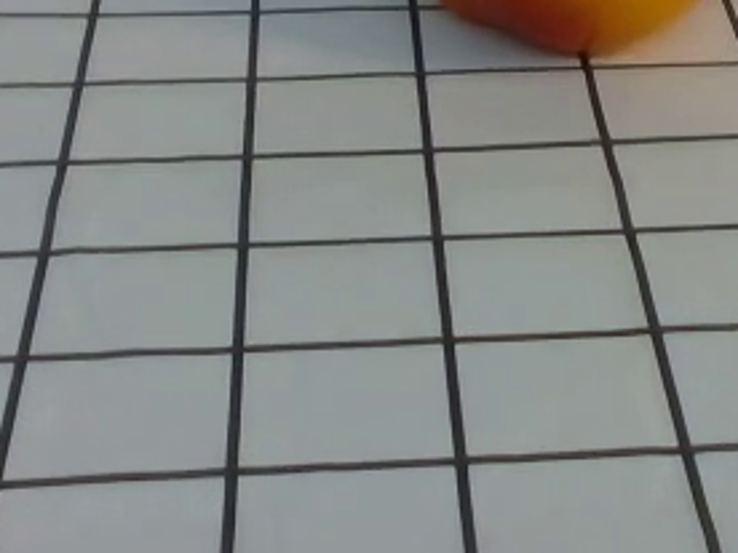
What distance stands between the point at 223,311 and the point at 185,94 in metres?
0.100

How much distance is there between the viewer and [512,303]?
39.6cm

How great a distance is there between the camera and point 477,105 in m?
0.467

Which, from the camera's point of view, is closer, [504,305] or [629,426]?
[629,426]

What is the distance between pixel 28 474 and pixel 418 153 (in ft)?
0.486

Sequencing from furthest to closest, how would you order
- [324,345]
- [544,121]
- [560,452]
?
[544,121] > [324,345] > [560,452]

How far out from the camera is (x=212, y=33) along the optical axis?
1.649ft

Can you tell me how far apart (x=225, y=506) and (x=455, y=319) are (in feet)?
0.259

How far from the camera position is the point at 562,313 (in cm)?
39.3

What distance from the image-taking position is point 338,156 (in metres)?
0.449

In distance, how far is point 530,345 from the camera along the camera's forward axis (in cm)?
38.3

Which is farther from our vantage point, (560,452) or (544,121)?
(544,121)

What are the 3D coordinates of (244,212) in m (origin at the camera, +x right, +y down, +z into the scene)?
(-0.032, -0.017, 0.429)

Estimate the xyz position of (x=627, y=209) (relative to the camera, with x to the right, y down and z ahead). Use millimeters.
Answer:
(68, -18, 425)

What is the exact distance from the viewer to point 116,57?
0.493 m

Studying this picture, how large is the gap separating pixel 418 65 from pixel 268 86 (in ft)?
0.147

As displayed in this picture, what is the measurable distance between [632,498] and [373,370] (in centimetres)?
7.0

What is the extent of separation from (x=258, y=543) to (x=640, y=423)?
90 mm

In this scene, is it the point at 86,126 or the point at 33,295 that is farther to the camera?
the point at 86,126

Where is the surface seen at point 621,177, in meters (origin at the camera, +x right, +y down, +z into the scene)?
(0.068, -0.027, 0.437)

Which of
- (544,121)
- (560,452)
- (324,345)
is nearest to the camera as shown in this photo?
(560,452)

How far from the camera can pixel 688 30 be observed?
19.56 inches

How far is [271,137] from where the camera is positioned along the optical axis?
45.7 centimetres
